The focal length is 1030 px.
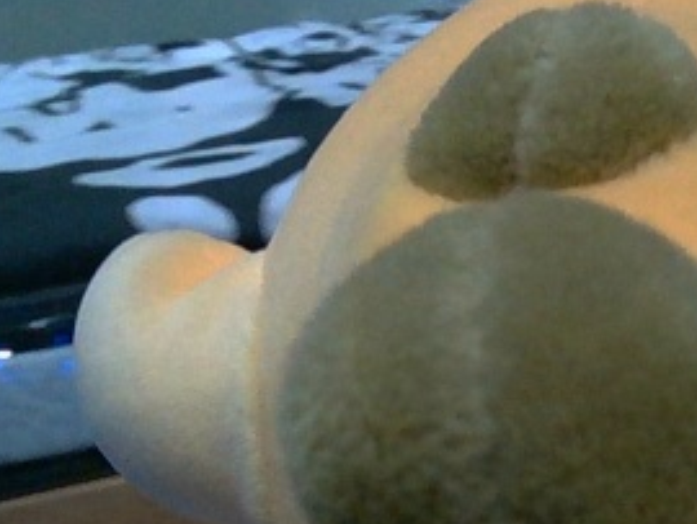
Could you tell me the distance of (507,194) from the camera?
69mm

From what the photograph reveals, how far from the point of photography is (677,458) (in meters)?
0.058

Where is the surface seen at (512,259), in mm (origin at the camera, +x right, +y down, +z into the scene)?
(10, 0, 63)

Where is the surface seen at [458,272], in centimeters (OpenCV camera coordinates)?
(0.7, 0.1, 6.3)

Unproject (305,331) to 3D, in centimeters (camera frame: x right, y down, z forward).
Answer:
(-0.3, 0.5, 6.9)

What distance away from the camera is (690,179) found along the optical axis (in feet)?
0.237

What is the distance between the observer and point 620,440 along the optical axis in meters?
0.057

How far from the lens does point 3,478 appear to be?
1.713 feet

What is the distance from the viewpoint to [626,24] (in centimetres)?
7.6

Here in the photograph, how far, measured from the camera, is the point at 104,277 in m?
0.176

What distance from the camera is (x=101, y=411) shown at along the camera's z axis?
0.164m

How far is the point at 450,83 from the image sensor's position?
7.9 centimetres
